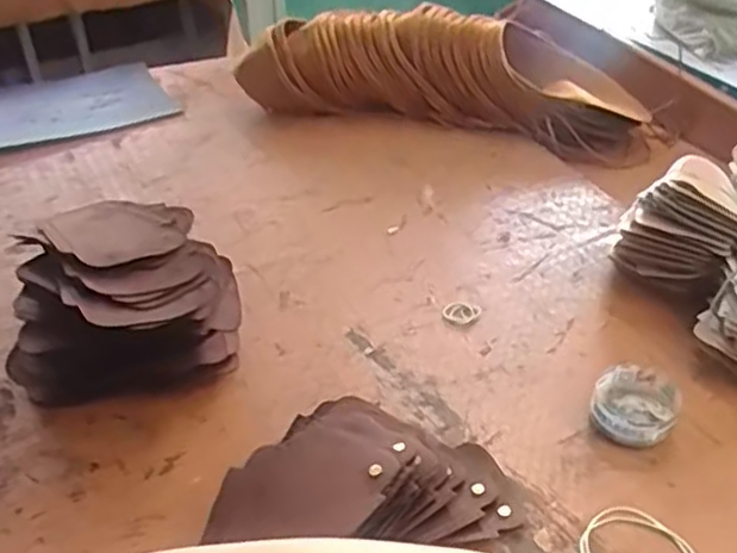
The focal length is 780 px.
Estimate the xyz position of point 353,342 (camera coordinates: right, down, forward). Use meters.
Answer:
(-0.012, 0.057, 0.663)

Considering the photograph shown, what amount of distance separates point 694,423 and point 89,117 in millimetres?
790

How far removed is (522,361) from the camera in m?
0.645

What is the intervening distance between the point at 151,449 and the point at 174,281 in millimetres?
122

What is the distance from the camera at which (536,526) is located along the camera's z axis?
20.10 inches

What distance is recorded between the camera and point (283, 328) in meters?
0.679

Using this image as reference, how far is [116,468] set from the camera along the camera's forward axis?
1.829ft

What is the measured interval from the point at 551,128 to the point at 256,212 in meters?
0.384

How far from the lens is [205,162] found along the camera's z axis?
92.5 cm

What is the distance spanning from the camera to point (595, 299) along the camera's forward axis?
2.328 ft

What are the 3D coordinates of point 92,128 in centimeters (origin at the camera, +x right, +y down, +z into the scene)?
(-33.6, -17.9, 100.2)

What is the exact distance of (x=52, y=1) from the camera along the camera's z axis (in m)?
1.535

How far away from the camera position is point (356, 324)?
68.0 cm

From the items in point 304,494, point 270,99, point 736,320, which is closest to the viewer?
point 304,494

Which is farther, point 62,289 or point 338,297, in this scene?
point 338,297

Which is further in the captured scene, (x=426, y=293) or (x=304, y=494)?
(x=426, y=293)

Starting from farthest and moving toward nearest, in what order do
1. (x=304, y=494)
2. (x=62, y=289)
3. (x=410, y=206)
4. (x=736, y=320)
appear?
(x=410, y=206) → (x=736, y=320) → (x=62, y=289) → (x=304, y=494)

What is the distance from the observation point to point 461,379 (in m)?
0.625

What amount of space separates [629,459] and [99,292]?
39.7cm

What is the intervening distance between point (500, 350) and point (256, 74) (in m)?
0.502

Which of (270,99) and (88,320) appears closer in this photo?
(88,320)

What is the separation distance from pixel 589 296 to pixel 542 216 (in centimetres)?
14.1

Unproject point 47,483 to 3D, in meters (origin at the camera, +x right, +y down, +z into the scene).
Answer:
(-0.220, 0.143, 0.545)
